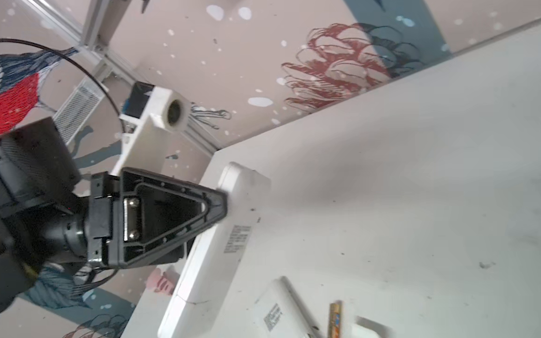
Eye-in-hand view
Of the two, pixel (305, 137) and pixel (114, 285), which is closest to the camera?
Of pixel (305, 137) and pixel (114, 285), the camera is closer to pixel (305, 137).
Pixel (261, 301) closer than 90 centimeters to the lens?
Yes.
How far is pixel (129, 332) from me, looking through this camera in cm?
The distance between the lens and pixel (129, 332) is 64.9 centimeters.
